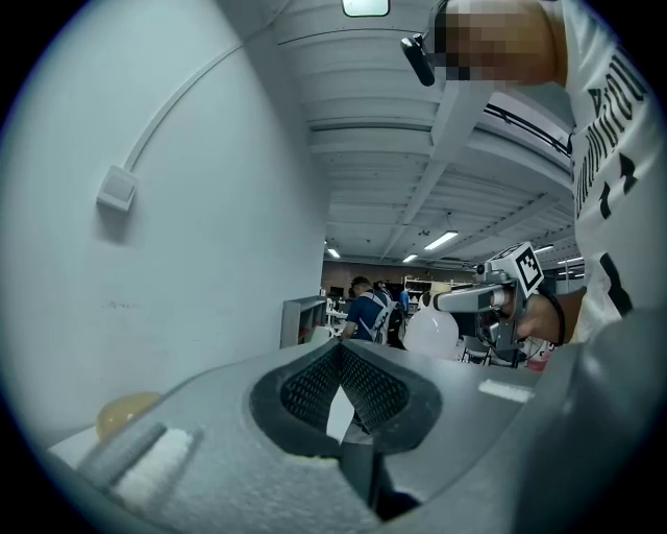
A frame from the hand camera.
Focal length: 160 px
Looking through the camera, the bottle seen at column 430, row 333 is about 18.1 centimeters away.
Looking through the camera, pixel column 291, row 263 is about 123.9 centimeters away.
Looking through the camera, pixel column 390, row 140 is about 116.0 centimeters away.
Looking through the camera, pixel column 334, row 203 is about 282.2 centimeters away.
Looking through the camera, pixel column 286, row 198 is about 104.7 centimeters away.
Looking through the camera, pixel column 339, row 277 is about 545.9 centimeters away.
